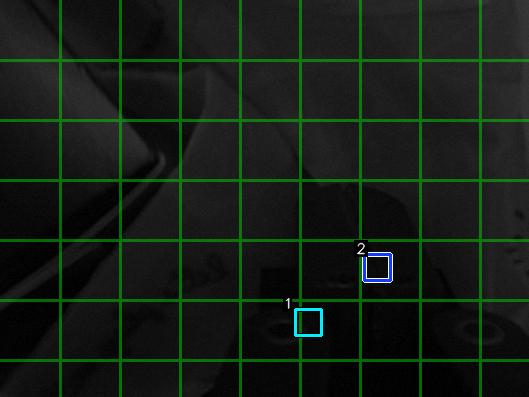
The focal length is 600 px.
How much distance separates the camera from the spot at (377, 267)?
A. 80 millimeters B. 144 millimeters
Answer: A
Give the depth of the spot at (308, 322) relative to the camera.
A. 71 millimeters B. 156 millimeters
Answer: A
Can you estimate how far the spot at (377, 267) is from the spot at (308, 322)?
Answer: 14 millimeters
